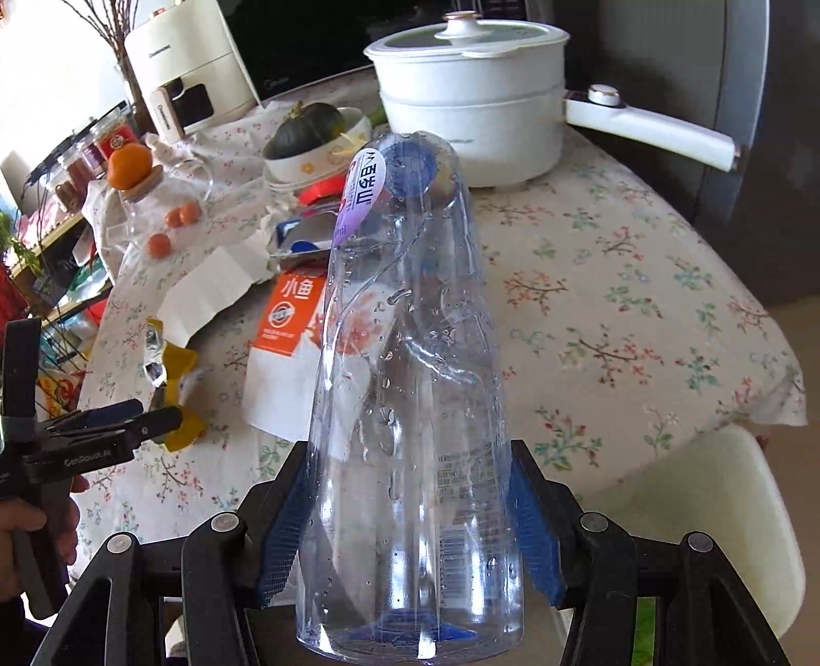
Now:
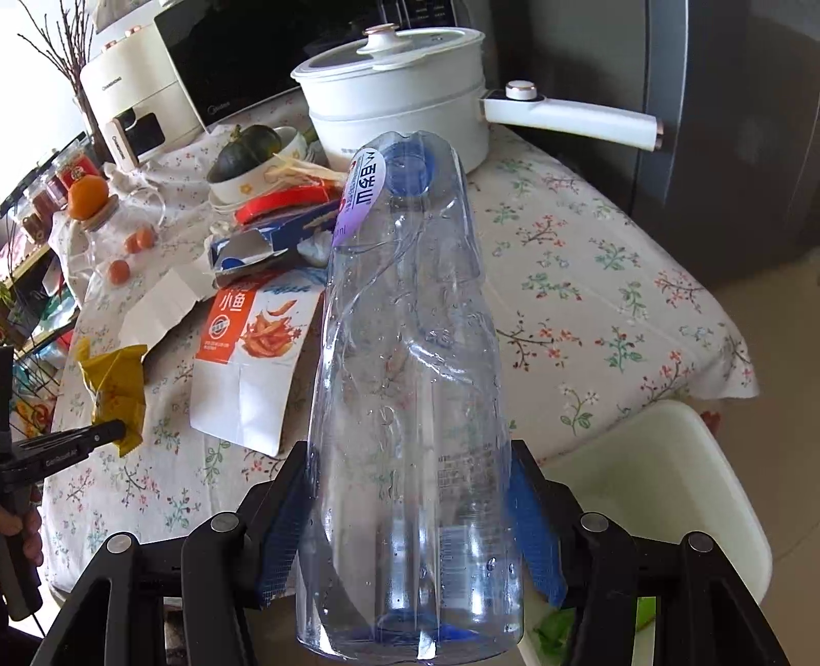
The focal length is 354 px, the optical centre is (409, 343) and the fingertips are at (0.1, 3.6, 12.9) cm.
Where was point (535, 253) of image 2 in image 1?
[616, 265]
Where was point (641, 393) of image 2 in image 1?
[716, 417]
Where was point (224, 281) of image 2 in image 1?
[287, 265]
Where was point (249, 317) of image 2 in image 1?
[318, 307]
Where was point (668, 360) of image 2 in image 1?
[740, 386]
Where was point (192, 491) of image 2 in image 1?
[242, 492]
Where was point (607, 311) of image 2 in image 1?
[686, 331]
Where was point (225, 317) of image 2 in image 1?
[288, 304]
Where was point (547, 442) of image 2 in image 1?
[629, 463]
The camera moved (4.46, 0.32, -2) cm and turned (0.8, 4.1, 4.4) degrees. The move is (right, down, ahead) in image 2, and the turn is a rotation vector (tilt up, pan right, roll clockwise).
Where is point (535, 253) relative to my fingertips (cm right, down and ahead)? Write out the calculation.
Same point in image 1: (616, 265)
Lens distortion: too large to triangulate
Depth by eye: about 31.2 cm
Right of the camera: about 12.0 cm
Down from the camera: about -8.5 cm
Offset = (right, down, depth) - fingertips = (12.0, -8.5, 31.2) - (0.1, 3.6, 12.9) = (11.9, -12.1, 18.3) cm
Between the fingers? no
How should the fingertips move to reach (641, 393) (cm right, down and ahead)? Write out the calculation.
Same point in image 1: (716, 417)
Lens distortion: too large to triangulate
Depth by eye: about 22.5 cm
Right of the camera: about 17.7 cm
Down from the camera: about 3.8 cm
Offset = (right, down, depth) - fingertips = (17.7, 3.8, 22.5) - (0.1, 3.6, 12.9) = (17.6, 0.2, 9.6) cm
Between the fingers? no
